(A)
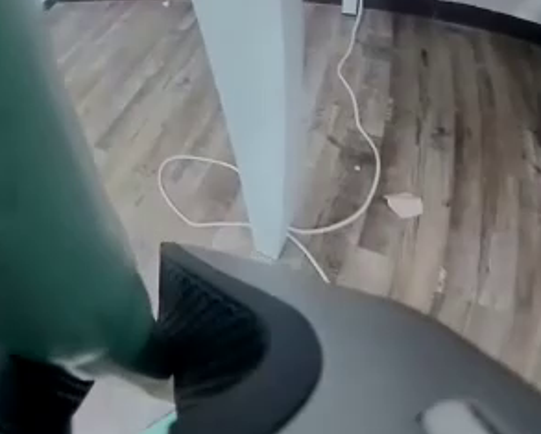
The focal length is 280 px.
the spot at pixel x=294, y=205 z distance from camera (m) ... 0.71
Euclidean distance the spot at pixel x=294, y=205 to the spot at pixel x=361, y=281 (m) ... 0.22
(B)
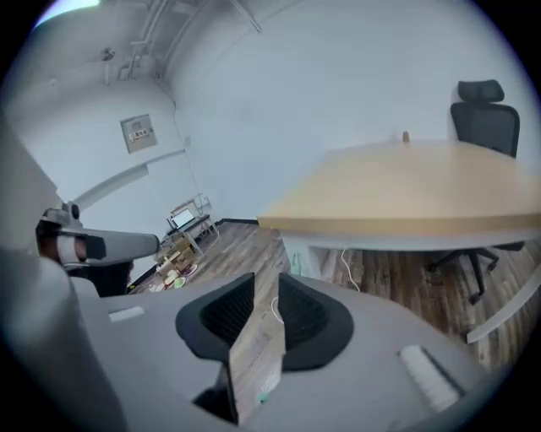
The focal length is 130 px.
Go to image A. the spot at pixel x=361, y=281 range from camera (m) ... 0.66
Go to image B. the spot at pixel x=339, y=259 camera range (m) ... 0.90
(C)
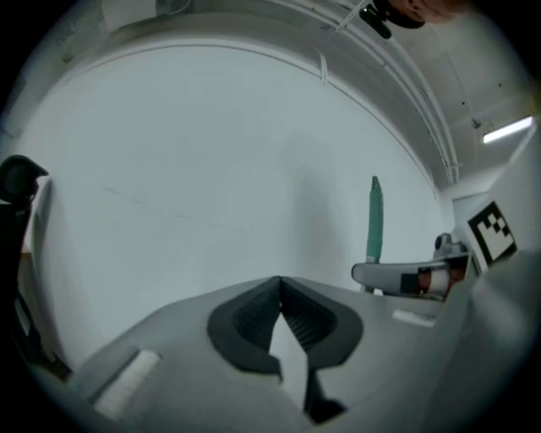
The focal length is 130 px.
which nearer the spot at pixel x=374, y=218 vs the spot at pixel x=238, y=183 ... spot at pixel x=374, y=218
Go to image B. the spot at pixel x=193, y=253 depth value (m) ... 1.61
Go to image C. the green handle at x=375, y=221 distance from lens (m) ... 0.15
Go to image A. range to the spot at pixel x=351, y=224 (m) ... 0.70
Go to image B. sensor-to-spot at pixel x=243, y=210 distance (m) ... 1.82
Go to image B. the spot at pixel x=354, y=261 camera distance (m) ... 0.83
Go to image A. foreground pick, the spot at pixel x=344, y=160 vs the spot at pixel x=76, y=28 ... spot at pixel x=344, y=160
